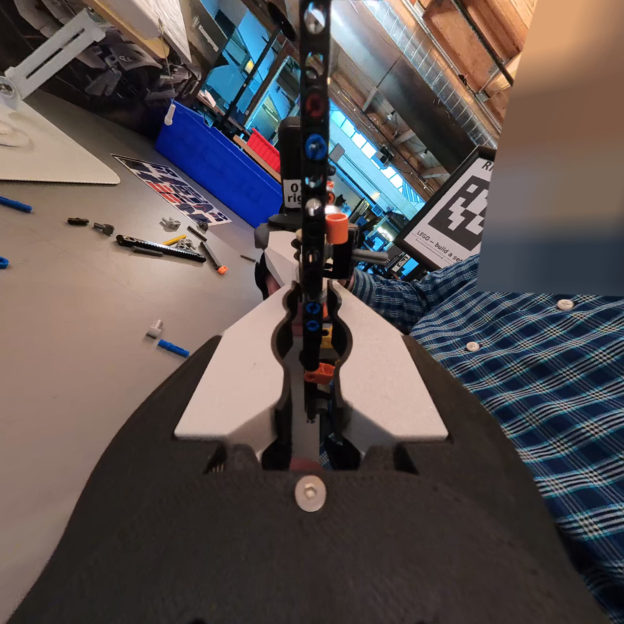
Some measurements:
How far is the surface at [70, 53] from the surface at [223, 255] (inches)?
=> It comes to 10.0 in.
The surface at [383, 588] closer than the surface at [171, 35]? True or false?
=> true
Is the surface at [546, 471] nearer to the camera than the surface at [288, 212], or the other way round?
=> the surface at [546, 471]
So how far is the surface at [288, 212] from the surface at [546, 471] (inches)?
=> Around 11.6 in.
